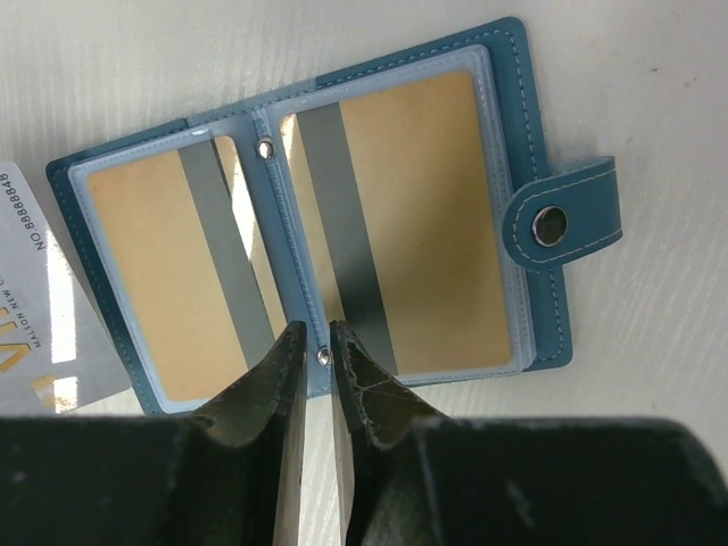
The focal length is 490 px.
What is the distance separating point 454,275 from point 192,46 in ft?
0.348

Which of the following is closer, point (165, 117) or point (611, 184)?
point (611, 184)

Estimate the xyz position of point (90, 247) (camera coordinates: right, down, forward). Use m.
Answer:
(-0.099, -0.009, 0.169)

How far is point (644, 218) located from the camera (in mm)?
146

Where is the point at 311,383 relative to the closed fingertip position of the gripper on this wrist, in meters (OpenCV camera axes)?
(-0.004, 0.021, 0.018)

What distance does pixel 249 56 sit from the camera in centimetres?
14.6

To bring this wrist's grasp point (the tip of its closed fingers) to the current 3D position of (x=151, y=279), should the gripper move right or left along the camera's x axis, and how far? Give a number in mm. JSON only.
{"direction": "left", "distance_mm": 57}

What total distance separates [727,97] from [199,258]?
0.506 ft

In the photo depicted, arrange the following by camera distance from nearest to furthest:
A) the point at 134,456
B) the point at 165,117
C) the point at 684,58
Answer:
the point at 134,456 < the point at 684,58 < the point at 165,117

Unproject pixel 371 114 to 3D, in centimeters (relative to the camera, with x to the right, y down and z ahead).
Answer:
(0.2, -4.4, 13.6)

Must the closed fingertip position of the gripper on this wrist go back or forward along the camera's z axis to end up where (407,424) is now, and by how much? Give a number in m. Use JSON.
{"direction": "back", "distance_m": 0.074}

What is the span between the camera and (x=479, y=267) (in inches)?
5.71

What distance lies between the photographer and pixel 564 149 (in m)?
0.143

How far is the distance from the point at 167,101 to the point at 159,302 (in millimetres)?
66

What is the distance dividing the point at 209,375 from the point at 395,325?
0.229ft

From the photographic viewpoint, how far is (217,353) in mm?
167

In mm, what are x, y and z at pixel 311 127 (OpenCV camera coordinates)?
(-15, -41, 139)

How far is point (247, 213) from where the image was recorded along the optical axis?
150 millimetres

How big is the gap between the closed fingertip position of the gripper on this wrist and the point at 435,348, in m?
0.037

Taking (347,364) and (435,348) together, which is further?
(435,348)

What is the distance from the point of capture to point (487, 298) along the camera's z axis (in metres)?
0.147

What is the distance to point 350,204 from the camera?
0.144 meters

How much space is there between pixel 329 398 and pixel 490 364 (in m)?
0.059

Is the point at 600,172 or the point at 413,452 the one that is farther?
the point at 600,172

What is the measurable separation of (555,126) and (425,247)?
1.92 inches

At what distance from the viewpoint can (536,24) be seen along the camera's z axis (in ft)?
0.442

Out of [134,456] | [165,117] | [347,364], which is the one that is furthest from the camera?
[165,117]
